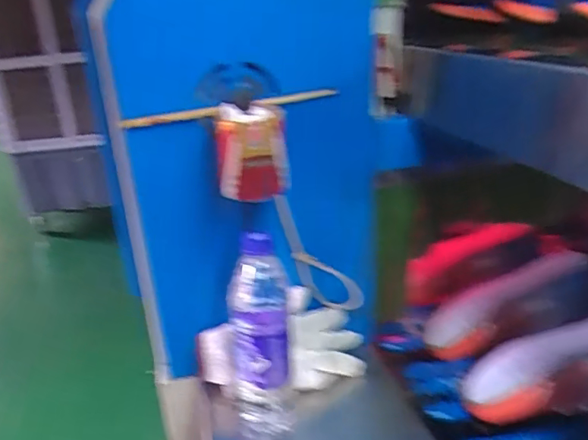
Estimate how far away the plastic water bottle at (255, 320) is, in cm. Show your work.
Edge pixels: (257, 231), (262, 432)
True span ≈ 21.6 cm
Span in the image = √((262 - 257)² + (432 - 231)²) = 201 px
Focal length ≈ 520 px
Distance from the camera = focal length × true span / span in the image = 520 × 21.6 / 201 = 55.9 cm
